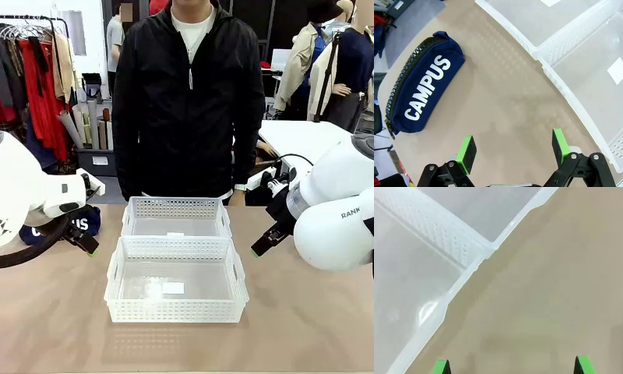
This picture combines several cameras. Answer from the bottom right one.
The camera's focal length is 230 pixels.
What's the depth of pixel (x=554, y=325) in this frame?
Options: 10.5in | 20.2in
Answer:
10.5in
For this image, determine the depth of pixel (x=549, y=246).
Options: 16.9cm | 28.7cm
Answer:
28.7cm
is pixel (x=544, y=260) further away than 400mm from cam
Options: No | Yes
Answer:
No
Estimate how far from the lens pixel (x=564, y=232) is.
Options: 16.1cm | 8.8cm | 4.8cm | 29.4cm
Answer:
29.4cm
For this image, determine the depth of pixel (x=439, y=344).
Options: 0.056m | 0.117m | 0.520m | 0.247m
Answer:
0.247m
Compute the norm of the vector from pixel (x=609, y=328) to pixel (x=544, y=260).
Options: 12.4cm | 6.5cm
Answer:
12.4cm
